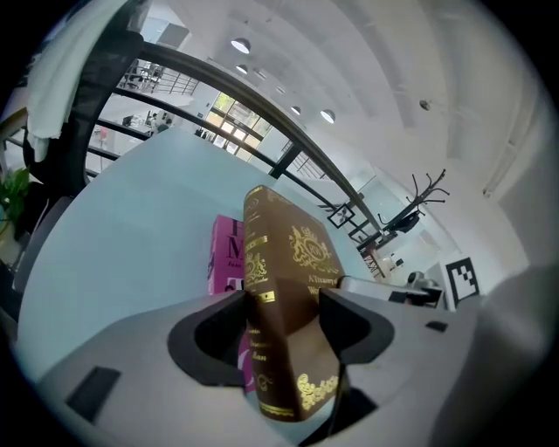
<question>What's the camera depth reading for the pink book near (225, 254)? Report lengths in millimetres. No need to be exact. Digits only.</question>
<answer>177</answer>
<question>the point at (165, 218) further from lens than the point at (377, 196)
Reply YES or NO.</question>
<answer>NO.</answer>
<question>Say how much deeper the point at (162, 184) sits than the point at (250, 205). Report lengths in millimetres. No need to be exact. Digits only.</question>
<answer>54</answer>
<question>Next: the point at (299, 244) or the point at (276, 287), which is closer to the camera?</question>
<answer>point at (276, 287)</answer>
